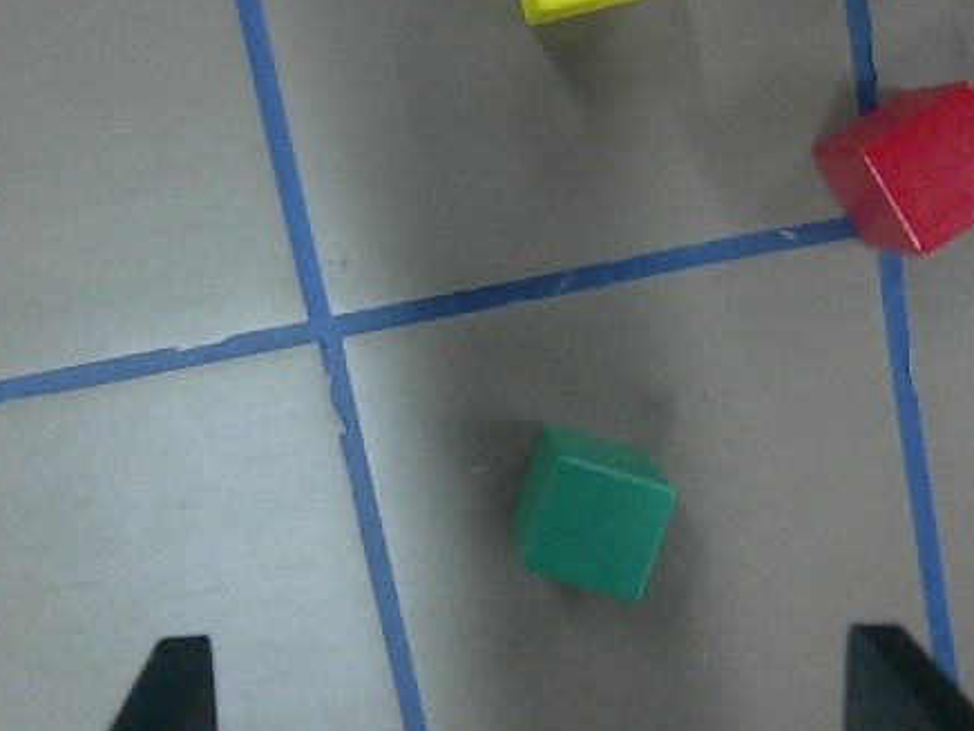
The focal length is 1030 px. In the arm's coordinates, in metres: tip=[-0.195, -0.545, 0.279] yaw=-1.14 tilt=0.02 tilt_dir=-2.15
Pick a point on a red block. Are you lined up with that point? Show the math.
Red block: pixel (923, 166)
Where the gripper would land: (463, 332)
Gap right in the picture ≈ 0.170 m
Gap up in the picture ≈ 0.070 m
Picture right, in the arm's axes = (cos(yaw), sin(yaw)) = (cos(-1.14), sin(-1.14)) = (0.418, -0.909)
Picture up, in the arm's axes = (-sin(yaw), cos(yaw)) = (0.909, 0.418)
Move = gap right * picture right + gap up * picture up = 0.170 * (0.418, -0.909) + 0.070 * (0.909, 0.418) = (0.135, -0.125) m
New position = tip + move = (-0.195, -0.545) + (0.135, -0.125) = (-0.060, -0.670) m
Distance to move = sqrt(0.135^2 + (-0.125)^2) = 0.184 m
Lined up (within 0.02 m)? 0.184 >= 0.02, so no
